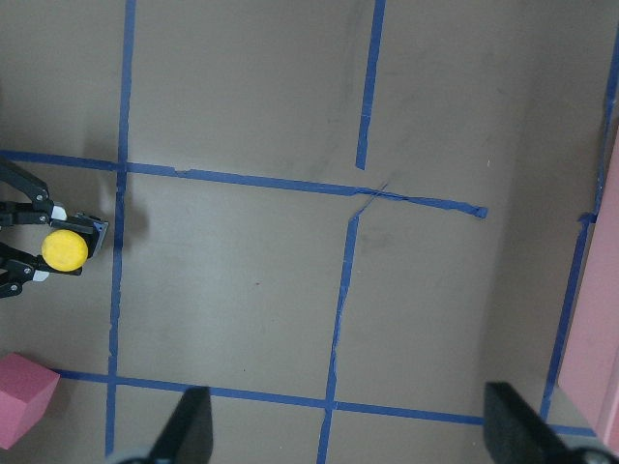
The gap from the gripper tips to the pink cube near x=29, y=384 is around 17.5 inches.
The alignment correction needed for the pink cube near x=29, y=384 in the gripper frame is 12.2 inches left and 5.2 inches down.
